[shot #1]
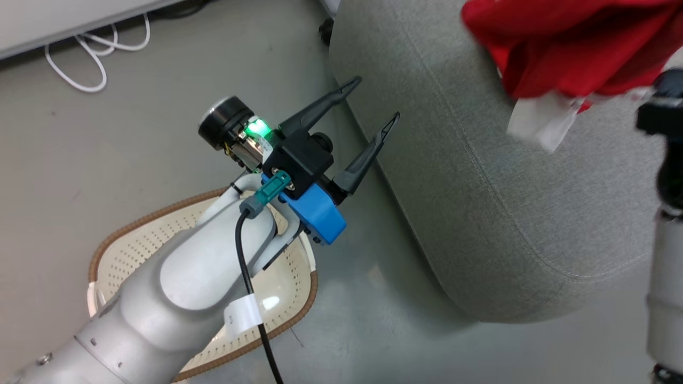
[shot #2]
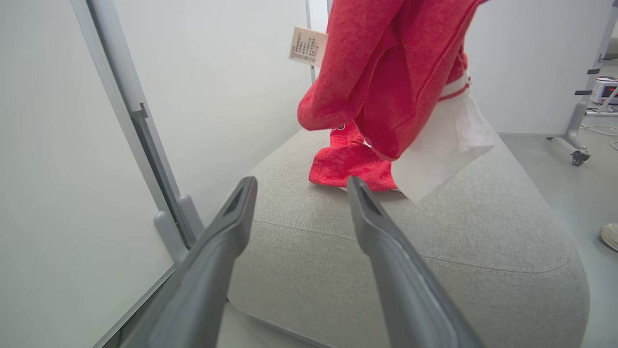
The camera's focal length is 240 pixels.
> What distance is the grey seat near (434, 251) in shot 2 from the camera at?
about 11.0 inches
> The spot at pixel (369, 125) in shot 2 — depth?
about 8.2 inches
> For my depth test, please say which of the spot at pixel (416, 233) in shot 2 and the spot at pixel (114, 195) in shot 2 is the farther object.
the spot at pixel (114, 195) in shot 2
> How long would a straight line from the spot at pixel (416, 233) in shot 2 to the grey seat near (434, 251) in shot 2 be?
about 1.1 inches
